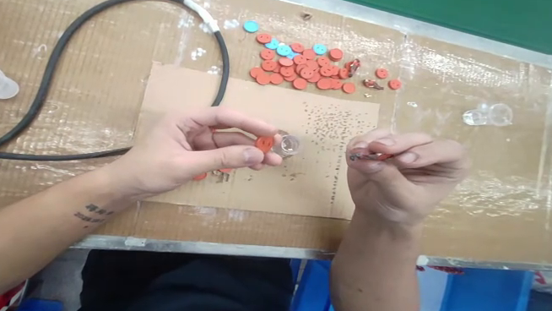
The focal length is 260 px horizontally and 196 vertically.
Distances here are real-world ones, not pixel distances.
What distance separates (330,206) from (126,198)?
0.241 metres

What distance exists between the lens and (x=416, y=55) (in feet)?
1.309

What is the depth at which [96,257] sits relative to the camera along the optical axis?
39.1 cm

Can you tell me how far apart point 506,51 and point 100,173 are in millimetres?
603

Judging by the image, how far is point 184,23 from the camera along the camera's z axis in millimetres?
267

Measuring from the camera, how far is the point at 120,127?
246 millimetres

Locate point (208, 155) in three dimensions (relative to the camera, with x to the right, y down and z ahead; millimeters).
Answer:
(-45, 0, 170)

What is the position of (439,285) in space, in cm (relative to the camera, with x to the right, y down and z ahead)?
(36.5, 39.7, 75.2)

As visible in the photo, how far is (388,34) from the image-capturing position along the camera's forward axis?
37.9cm

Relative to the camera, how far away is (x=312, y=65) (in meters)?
0.326

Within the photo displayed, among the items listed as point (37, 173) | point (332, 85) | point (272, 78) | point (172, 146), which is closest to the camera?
point (172, 146)

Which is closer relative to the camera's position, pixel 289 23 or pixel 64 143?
pixel 64 143

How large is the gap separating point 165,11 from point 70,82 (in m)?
0.146

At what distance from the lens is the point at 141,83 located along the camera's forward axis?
25.1 cm

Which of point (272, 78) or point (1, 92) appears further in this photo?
point (272, 78)

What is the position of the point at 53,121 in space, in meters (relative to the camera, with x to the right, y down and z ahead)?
(-0.222, -0.044, 0.223)

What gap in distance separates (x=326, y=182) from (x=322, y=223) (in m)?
0.067

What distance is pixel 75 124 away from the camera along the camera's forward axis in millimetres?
229

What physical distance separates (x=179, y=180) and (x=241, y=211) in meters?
0.148

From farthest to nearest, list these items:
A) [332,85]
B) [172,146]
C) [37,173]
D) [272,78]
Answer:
[332,85]
[272,78]
[37,173]
[172,146]

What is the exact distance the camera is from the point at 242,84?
29.5 centimetres

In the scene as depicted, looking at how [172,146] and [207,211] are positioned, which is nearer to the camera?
[172,146]

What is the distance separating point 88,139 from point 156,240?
0.158 metres
